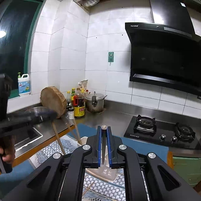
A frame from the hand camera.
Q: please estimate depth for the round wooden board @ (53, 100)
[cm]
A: 82.5
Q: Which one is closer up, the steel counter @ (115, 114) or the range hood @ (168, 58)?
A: range hood
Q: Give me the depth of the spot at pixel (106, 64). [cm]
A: 110.7
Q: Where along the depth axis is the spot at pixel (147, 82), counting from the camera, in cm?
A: 87.9
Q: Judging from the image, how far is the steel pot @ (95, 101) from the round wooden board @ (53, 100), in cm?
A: 41.3
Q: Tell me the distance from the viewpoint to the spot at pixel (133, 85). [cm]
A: 101.7
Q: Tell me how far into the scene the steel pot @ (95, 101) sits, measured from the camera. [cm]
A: 95.6
